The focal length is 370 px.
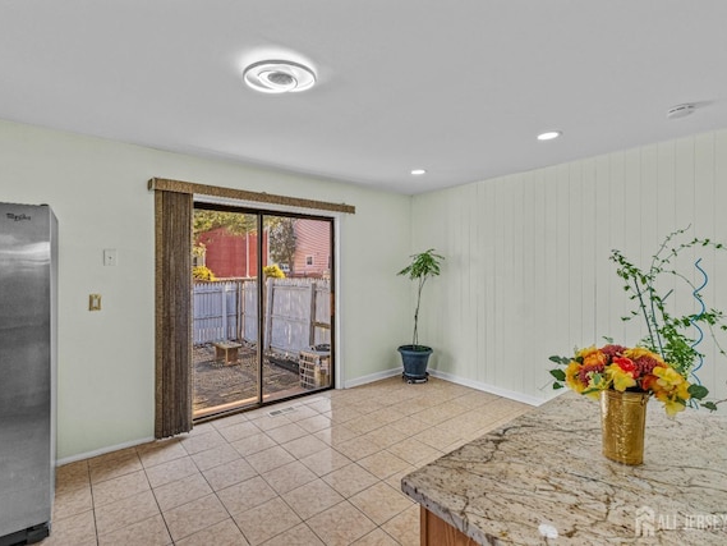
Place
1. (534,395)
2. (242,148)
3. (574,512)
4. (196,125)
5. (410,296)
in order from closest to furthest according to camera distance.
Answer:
(574,512) < (196,125) < (242,148) < (534,395) < (410,296)

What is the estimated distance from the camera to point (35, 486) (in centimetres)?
194

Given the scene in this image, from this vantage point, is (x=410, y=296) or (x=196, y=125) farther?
(x=410, y=296)

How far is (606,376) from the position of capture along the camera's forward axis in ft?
3.82

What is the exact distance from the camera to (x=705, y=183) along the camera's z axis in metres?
2.81

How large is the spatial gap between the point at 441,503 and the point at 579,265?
3166mm

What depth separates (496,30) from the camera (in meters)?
1.59

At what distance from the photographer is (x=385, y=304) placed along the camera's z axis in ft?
15.9

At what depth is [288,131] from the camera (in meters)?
2.68

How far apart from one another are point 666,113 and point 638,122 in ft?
0.54

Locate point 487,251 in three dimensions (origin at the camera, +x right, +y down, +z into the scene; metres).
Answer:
(1.39, -0.24, 4.21)

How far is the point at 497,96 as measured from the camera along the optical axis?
2196 millimetres

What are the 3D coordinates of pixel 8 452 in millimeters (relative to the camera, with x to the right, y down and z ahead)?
(-1778, 895, 1866)

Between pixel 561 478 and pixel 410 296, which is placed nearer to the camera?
pixel 561 478

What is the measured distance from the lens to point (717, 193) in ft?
9.07

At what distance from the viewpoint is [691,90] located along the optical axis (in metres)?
2.11

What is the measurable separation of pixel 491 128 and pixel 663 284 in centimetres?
192

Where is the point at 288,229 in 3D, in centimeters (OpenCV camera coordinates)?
(-82, -47, 407)

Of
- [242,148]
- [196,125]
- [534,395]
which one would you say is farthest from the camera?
[534,395]

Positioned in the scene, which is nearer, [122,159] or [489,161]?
[122,159]

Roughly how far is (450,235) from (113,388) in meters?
3.70

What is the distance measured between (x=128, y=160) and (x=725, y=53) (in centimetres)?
373

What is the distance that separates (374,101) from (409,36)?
2.07 feet
